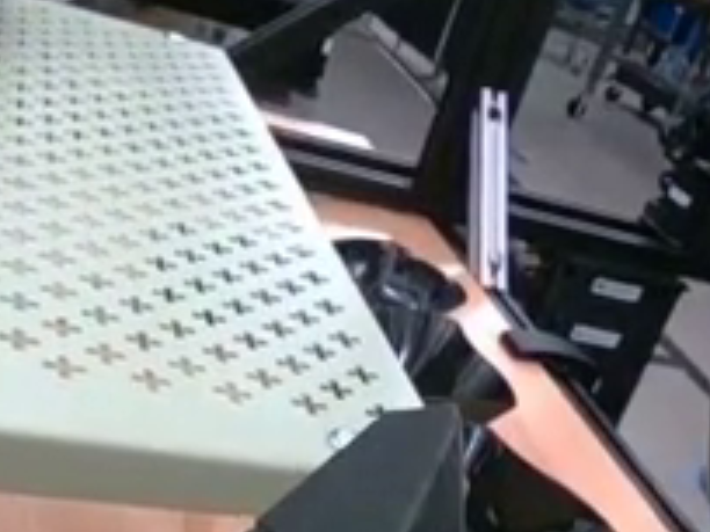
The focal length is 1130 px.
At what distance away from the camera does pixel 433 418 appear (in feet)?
0.32

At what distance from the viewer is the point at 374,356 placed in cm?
26.1

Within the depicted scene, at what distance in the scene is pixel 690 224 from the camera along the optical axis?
3.086 ft

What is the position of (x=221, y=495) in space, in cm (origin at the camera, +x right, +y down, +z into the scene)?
(-2.3, 4.1, 20.8)

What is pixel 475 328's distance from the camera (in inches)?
27.28

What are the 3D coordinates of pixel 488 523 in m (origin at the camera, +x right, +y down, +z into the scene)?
(0.053, 0.099, 0.437)

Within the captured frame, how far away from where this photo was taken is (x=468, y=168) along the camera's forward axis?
834 mm

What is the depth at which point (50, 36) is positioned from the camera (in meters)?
0.41

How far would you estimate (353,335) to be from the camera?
0.27 meters

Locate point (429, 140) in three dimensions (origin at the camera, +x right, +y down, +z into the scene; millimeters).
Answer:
(58, -95, 847)

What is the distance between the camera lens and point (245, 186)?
0.34 meters

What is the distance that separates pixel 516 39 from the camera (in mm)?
820
